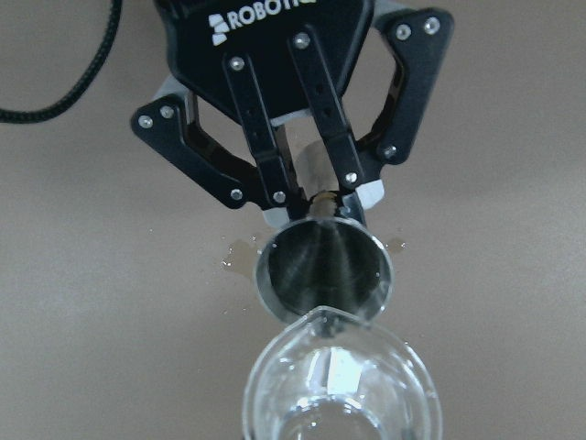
1. What's the distance to the spot at pixel 133,228 from the camera position? (in cm) Leave out the unit.
37.5
2. between the spot at pixel 253,114 and the spot at pixel 486,400 which is further from camera
spot at pixel 486,400
3. Length of the straight line joining the spot at pixel 291,357 and the spot at pixel 253,114? (in cm) Leave out the unit.
9.8
4. Estimate how far from the lens the spot at pixel 291,357 is. (in cm) Leave out the unit.
14.9
5. What's the extra depth of the spot at pixel 162,256 beyond the spot at pixel 282,376? (in cm) Leave out the unit.
22.7
